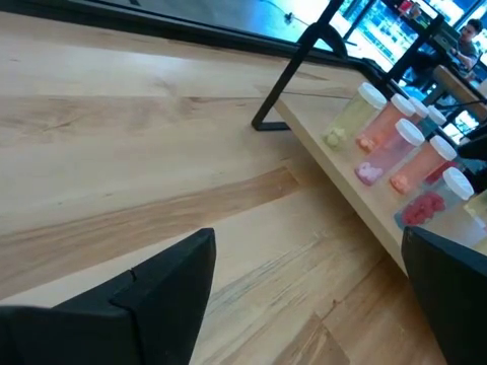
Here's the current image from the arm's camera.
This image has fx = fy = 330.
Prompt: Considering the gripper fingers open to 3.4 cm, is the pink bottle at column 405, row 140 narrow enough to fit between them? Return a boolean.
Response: True

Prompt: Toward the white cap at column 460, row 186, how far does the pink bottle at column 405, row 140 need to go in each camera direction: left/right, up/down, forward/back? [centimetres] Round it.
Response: right: 3 / down: 4 / back: 2

